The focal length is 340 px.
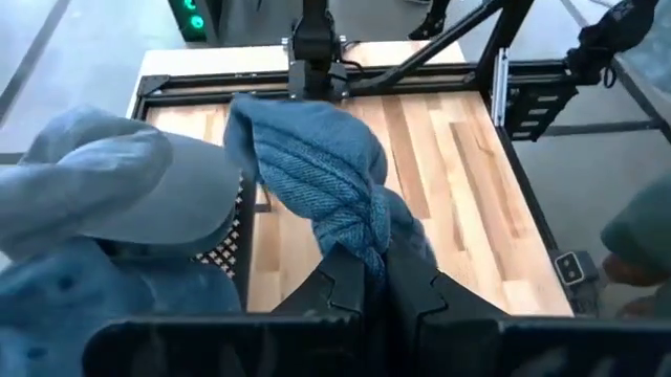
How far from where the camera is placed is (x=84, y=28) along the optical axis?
2193mm

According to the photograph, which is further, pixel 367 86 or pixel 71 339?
pixel 367 86

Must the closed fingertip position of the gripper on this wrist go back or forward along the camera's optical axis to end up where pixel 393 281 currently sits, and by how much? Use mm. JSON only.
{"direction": "back", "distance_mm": 34}

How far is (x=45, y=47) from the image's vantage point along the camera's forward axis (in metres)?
2.08

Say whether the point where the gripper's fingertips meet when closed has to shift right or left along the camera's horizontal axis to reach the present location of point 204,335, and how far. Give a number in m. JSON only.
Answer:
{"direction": "left", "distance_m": 0.024}

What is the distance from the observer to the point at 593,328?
0.04 m

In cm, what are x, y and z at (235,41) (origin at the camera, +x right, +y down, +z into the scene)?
(-57.9, -84.9, 190.8)

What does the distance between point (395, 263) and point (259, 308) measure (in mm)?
480

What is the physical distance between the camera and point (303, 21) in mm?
595

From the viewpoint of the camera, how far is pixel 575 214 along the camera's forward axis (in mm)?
1597

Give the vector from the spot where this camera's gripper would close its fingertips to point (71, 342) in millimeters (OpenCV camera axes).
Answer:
(-210, 95, 143)

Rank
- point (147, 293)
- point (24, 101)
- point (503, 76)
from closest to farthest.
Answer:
point (147, 293), point (503, 76), point (24, 101)

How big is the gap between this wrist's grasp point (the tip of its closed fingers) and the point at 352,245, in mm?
23

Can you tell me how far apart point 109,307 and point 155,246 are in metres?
0.07

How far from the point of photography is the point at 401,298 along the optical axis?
70 mm

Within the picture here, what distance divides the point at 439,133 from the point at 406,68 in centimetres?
15.2

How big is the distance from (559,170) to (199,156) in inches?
74.12

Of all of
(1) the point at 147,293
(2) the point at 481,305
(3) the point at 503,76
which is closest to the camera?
(2) the point at 481,305

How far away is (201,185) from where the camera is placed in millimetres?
362

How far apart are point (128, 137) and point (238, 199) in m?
0.14

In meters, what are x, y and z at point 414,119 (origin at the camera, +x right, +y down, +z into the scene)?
(0.163, -0.152, 0.721)

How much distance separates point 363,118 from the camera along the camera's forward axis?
718mm

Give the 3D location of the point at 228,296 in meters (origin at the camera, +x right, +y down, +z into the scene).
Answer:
(-0.110, 0.106, 0.340)

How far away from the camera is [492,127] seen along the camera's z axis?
71.5 centimetres

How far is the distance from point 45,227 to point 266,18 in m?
2.11

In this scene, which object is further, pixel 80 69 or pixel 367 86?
pixel 80 69
